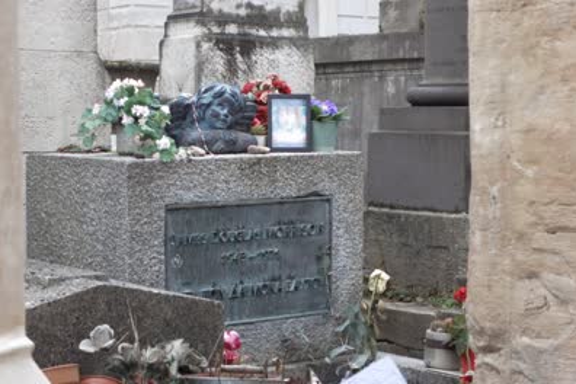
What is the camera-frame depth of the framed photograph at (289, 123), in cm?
659.8
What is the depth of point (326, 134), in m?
6.738
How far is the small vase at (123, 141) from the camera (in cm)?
617.6
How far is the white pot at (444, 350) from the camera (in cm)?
583.2
